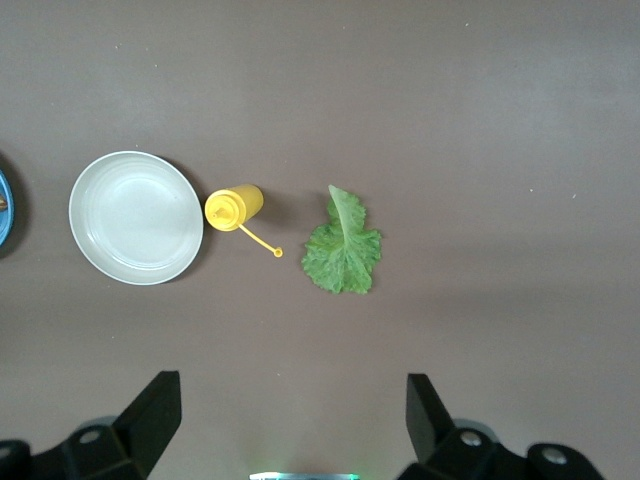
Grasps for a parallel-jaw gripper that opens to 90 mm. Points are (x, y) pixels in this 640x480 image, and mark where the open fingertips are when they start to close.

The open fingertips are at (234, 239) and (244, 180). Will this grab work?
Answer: Yes

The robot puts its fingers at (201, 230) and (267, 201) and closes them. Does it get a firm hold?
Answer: Yes

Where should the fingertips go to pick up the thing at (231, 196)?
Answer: [[217, 180], [236, 237]]

